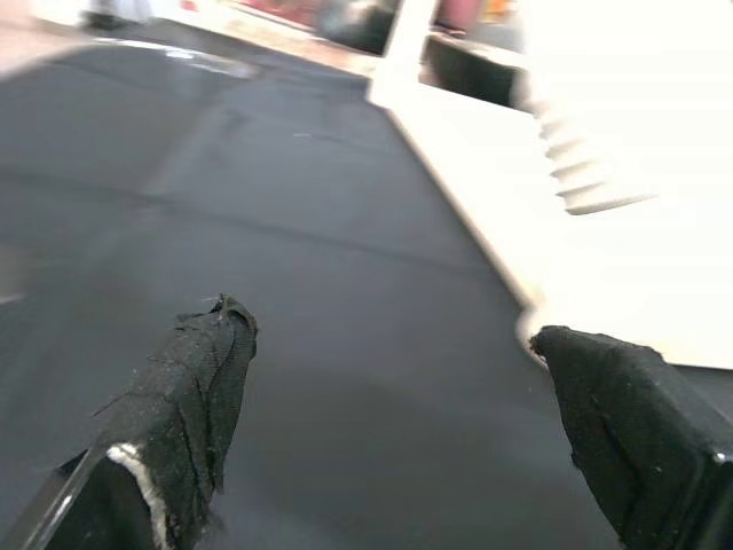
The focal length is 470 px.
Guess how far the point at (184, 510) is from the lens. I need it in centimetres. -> 6.8 centimetres
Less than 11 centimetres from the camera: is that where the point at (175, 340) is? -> yes
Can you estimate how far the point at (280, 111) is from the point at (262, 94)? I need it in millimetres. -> 53 millimetres
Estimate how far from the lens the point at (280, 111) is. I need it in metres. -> 0.527 metres
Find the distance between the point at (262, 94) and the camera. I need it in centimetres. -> 55.8 centimetres
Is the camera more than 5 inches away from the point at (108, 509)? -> no
